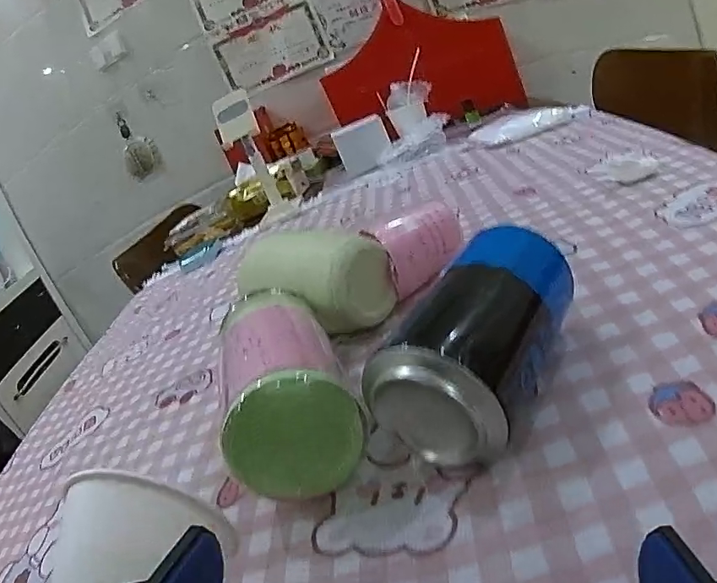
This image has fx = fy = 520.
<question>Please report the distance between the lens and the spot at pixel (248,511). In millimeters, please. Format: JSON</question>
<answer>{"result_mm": 244}</answer>
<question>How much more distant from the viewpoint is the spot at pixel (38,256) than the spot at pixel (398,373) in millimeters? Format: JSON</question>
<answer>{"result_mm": 1271}</answer>
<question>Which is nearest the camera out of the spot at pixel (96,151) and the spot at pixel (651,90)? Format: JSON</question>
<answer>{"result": "spot at pixel (651,90)"}</answer>
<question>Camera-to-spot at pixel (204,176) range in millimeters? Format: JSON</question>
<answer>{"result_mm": 1352}</answer>
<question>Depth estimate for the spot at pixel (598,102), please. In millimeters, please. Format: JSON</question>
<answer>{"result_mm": 900}</answer>
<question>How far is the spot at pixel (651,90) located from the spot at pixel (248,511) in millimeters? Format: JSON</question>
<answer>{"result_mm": 842}</answer>
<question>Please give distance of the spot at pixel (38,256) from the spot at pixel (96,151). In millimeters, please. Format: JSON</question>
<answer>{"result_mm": 412}</answer>
